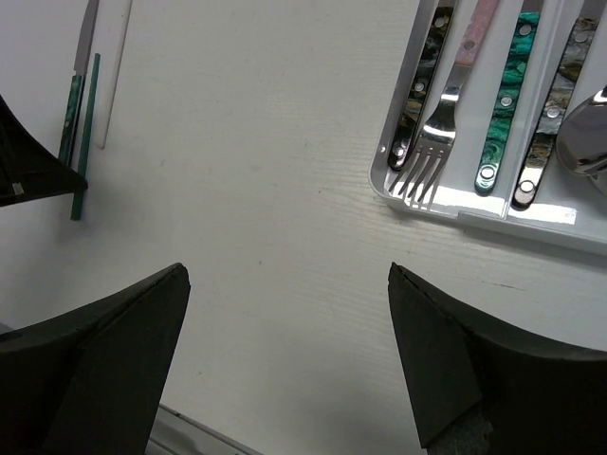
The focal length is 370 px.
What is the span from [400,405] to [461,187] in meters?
0.145

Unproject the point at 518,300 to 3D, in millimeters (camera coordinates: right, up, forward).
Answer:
(128, -40, 219)

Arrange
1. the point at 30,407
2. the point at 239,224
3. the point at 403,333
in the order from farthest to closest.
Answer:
1. the point at 239,224
2. the point at 403,333
3. the point at 30,407

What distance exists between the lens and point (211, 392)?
292 millimetres

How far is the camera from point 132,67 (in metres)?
0.384

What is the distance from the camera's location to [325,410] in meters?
0.254

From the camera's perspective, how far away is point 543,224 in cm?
21.6

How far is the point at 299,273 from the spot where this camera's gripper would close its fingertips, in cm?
12.9

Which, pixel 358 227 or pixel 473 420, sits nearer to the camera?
pixel 473 420

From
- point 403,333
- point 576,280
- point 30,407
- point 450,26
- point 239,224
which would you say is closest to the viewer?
point 30,407

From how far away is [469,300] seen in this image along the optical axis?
0.753 ft

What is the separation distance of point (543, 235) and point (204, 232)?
0.247m

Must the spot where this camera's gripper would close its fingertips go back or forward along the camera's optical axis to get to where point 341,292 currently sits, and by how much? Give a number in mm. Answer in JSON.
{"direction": "forward", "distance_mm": 113}

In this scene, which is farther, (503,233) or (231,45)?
(231,45)

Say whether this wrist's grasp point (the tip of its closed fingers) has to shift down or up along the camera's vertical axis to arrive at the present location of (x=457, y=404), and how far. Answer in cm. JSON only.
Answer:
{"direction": "down", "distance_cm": 2.3}

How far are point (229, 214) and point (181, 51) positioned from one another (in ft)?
0.588

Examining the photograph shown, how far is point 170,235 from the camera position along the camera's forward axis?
1.085 feet

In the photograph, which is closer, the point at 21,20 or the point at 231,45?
the point at 231,45

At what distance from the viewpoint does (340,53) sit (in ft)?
0.953

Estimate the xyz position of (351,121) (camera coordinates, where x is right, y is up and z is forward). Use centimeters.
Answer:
(3.6, 8.4, 27.9)

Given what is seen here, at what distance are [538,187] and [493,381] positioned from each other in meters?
0.187

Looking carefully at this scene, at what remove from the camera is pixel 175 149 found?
13.52 inches

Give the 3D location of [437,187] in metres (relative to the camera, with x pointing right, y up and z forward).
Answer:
(0.088, 0.030, 0.244)

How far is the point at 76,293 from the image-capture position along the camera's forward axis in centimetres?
36.8

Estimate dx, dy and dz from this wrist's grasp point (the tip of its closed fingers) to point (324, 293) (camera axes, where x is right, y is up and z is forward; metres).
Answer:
(0.021, -0.027, 0.118)

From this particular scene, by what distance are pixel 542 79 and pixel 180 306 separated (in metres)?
0.245

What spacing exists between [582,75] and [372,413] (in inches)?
9.68
